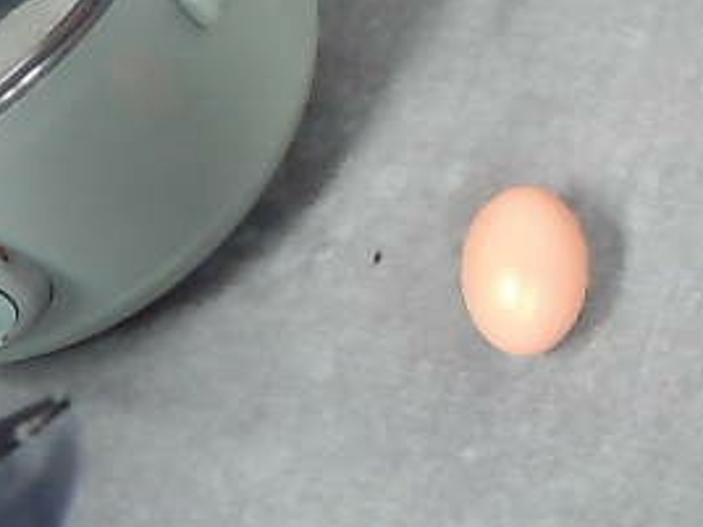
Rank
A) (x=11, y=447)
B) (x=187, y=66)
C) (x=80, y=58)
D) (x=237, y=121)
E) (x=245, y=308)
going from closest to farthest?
(x=11, y=447), (x=80, y=58), (x=187, y=66), (x=237, y=121), (x=245, y=308)

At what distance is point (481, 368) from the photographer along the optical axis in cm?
40.6

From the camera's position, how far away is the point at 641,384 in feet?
1.26

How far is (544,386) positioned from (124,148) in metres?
0.15

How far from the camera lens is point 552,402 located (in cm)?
39.2

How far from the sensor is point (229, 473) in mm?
422

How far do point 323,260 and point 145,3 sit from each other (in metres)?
0.13

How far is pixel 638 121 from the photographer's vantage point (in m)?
0.42

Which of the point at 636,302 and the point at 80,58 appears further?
the point at 636,302

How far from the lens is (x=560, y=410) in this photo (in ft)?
1.28

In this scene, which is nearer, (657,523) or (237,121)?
(657,523)

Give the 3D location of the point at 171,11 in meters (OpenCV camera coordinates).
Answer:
(-0.054, -0.076, 0.363)

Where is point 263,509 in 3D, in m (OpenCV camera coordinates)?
(-0.029, 0.083, 0.412)

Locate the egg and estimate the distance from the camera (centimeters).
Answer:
(525, 271), 37.6 centimeters

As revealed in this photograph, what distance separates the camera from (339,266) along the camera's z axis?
1.447 feet

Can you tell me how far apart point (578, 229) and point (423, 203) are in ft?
0.24

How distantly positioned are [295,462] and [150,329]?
8.2cm

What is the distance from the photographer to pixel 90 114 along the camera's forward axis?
358mm
